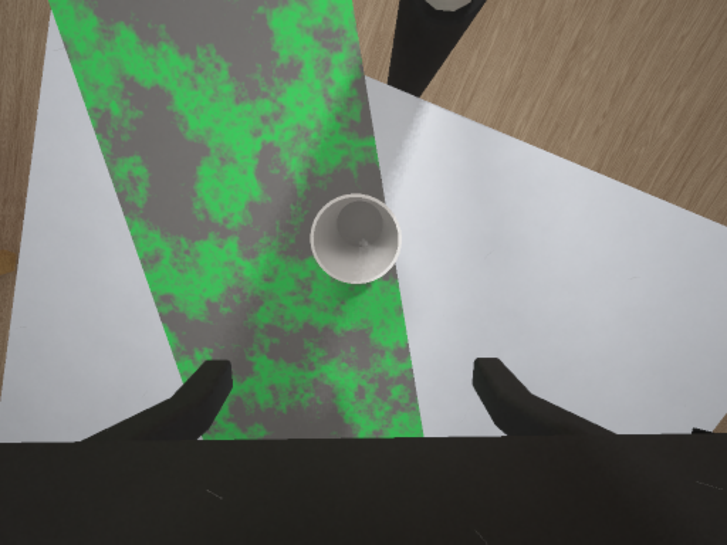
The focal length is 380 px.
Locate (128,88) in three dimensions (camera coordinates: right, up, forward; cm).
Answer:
(-26.4, 20.7, 43.1)

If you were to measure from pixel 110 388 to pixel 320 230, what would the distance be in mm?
406

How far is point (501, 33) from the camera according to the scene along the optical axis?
1.219m

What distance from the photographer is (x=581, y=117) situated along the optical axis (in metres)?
1.280

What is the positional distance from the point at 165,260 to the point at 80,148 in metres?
0.159

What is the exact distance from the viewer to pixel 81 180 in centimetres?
46.2

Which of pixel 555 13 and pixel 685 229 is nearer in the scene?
pixel 685 229

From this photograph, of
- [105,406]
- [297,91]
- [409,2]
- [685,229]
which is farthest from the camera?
[105,406]

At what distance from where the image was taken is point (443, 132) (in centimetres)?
43.4

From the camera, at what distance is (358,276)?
15.30 inches

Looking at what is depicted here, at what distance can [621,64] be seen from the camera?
1233mm

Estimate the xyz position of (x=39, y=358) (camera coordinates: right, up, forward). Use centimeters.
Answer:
(-45.0, -11.9, 53.1)

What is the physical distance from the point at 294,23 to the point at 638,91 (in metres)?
1.330

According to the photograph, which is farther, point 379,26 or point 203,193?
point 379,26

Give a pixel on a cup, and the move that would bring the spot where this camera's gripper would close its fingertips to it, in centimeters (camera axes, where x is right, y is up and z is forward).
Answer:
(355, 239), offset (-0.6, 7.8, 32.5)

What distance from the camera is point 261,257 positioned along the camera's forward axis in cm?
48.1

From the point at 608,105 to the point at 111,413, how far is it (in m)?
1.570

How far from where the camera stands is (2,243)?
4.800ft
